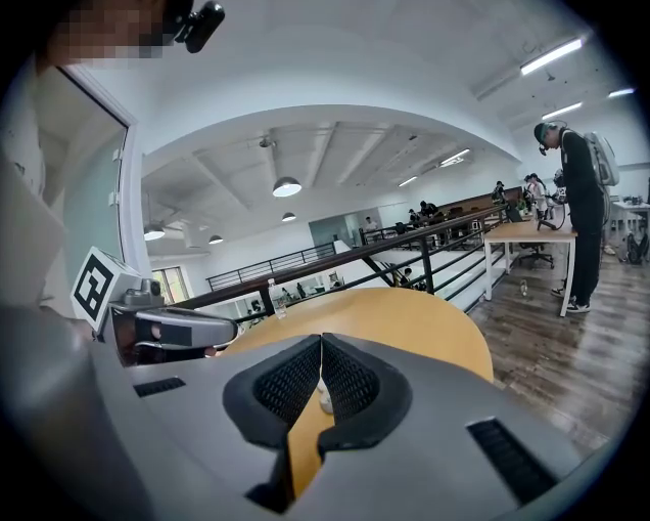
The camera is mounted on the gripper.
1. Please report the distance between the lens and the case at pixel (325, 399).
About 0.30 metres.
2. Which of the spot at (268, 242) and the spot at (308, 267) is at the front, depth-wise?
The spot at (308, 267), it seems.
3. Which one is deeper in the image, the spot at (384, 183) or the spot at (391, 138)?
Farther: the spot at (384, 183)
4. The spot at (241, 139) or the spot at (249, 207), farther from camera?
The spot at (249, 207) is the more distant one.
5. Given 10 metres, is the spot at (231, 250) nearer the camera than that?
yes
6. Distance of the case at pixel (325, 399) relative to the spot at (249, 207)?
approx 6.82 metres
